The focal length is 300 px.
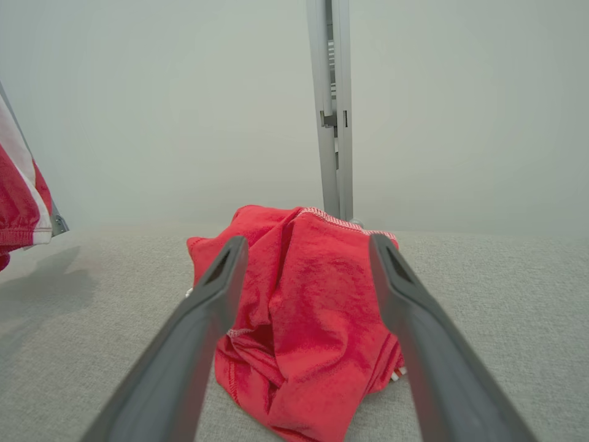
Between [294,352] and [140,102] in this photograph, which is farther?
[140,102]

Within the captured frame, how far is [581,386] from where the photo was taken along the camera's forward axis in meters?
0.20

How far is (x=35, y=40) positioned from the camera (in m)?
0.81

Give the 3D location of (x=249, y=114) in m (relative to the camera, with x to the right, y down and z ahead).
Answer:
(-0.109, -0.259, 0.737)

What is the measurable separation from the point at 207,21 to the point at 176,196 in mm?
474

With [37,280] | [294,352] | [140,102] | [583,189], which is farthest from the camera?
[140,102]

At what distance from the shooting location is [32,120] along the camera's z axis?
94.8 cm

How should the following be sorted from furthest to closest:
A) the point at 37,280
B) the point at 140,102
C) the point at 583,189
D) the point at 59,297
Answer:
the point at 140,102 > the point at 583,189 > the point at 37,280 > the point at 59,297

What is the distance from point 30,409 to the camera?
0.770 feet

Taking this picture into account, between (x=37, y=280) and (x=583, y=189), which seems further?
(x=583, y=189)

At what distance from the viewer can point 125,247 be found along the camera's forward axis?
0.47 meters

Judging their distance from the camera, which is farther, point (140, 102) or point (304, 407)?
point (140, 102)

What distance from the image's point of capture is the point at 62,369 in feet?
0.87

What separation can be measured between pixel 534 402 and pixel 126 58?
98.2cm

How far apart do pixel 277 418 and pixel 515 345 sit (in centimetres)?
19.5

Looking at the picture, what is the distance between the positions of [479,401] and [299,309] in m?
0.16

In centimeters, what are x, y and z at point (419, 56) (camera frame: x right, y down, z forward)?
(24.4, -32.0, 57.9)

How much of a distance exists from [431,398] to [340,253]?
15.1 cm

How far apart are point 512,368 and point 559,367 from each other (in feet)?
0.12

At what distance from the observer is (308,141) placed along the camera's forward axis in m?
0.72

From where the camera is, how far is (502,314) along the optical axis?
267 mm

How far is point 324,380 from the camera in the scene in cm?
19.4

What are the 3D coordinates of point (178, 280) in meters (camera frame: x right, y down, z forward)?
(-0.140, 0.072, 0.366)
